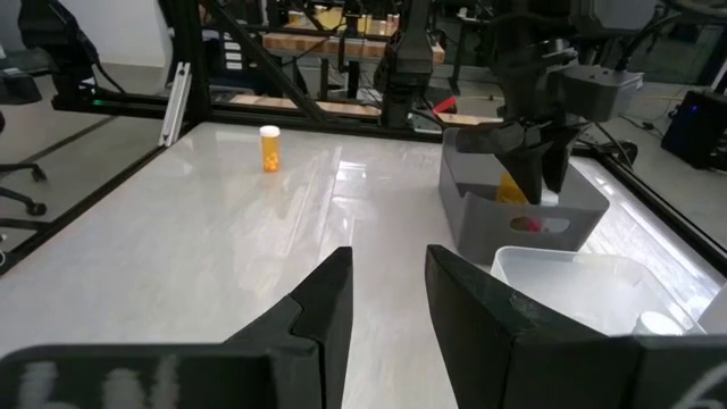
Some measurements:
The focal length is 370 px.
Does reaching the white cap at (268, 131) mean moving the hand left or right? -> left
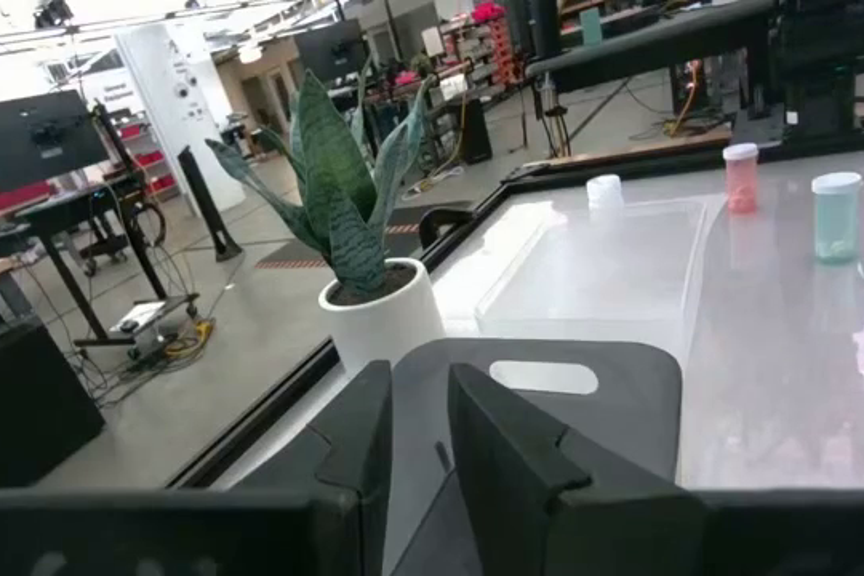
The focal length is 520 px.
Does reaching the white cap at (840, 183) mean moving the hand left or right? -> right
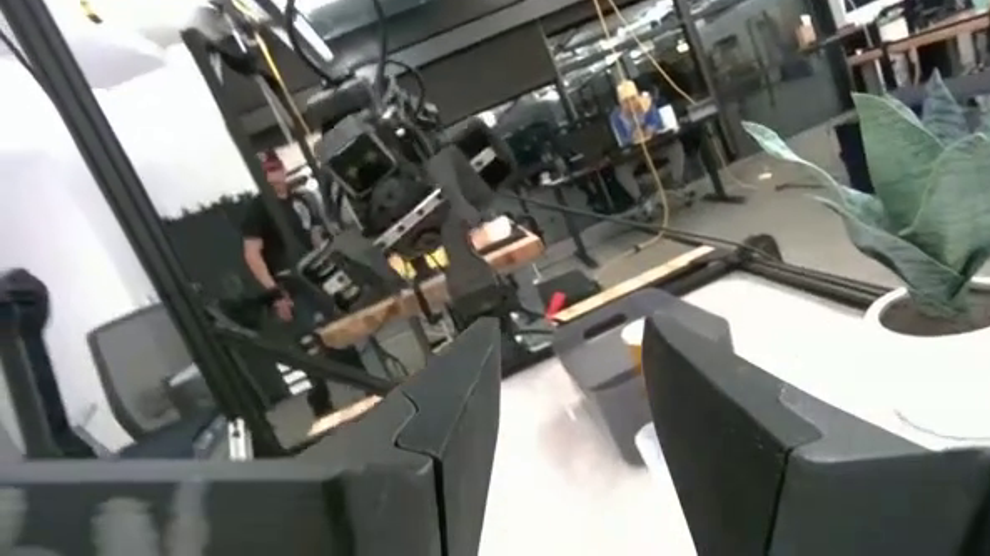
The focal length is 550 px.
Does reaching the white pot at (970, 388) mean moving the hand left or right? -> right
